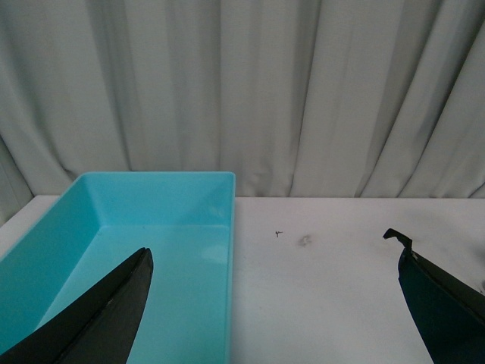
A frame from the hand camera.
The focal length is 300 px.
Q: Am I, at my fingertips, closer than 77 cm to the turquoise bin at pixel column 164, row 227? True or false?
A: true
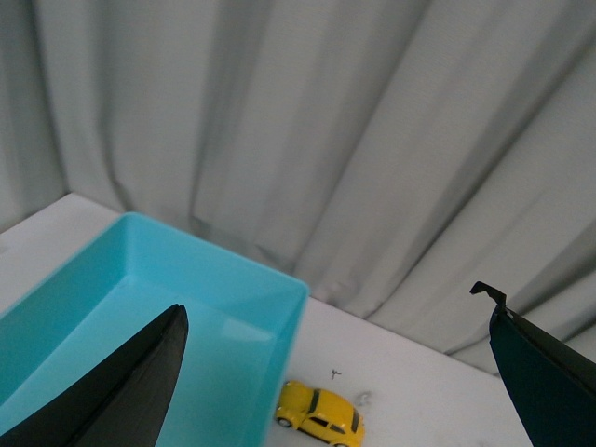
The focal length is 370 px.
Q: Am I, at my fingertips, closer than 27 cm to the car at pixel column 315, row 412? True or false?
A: false
